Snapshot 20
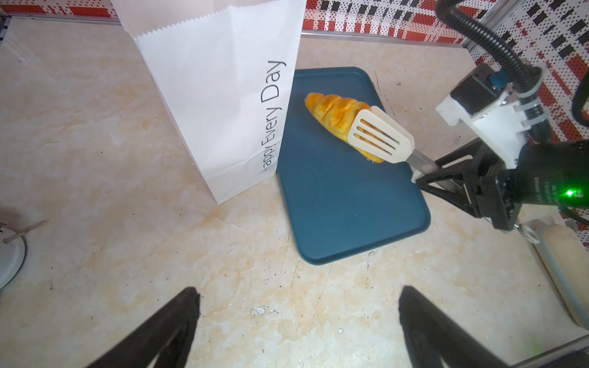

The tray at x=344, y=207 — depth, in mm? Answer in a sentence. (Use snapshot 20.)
The distance between the camera and the tray at x=344, y=207 comes out to 378 mm.
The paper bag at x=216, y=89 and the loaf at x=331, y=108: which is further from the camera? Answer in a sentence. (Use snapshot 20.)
As for the paper bag at x=216, y=89 and the loaf at x=331, y=108, the farther away is the loaf.
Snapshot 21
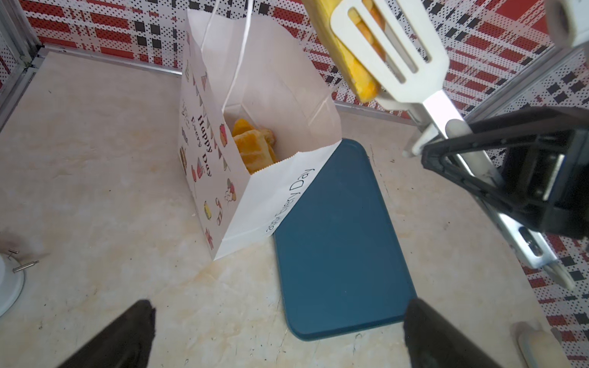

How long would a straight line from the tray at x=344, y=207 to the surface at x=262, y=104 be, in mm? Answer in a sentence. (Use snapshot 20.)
Measured point to point, the tray at x=344, y=207 and the surface at x=262, y=104 are 242 mm apart.
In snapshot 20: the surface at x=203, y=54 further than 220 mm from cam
no
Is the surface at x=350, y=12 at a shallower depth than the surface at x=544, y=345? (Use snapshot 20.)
no
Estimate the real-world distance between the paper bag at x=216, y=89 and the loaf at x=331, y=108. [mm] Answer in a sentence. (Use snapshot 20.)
The loaf at x=331, y=108 lies at a distance from the paper bag at x=216, y=89 of about 214 mm.
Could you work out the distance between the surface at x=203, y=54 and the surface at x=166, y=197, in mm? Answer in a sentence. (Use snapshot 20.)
Between the surface at x=203, y=54 and the surface at x=166, y=197, the distance is 276 mm.
